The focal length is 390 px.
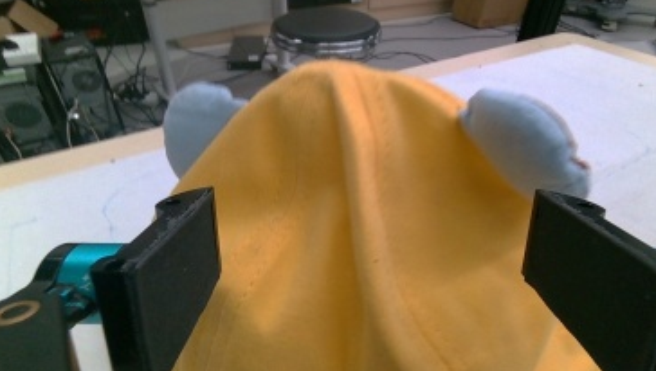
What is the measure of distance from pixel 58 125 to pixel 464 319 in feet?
4.763

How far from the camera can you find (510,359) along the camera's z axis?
0.377 ft

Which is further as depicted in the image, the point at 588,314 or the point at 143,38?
the point at 143,38

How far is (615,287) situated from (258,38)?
2464 mm

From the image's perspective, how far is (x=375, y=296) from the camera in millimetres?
104

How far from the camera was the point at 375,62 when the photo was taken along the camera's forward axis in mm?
2239

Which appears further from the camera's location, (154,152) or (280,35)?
(280,35)

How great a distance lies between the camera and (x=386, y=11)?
9.245ft

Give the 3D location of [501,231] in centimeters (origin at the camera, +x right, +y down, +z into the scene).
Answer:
(5.8, 1.5, 12.9)

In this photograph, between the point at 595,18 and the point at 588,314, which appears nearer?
the point at 588,314

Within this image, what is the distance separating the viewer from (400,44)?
2479mm

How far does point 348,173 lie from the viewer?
0.115 meters

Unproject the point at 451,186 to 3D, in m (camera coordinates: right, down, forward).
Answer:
(0.040, 0.000, 0.127)

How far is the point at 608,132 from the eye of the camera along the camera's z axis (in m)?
0.346

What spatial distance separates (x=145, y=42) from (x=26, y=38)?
3.645 ft

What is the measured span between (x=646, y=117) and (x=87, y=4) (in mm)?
2634

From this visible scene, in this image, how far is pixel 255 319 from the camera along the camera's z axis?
111 millimetres

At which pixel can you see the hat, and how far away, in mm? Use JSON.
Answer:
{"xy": [375, 236], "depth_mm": 109}
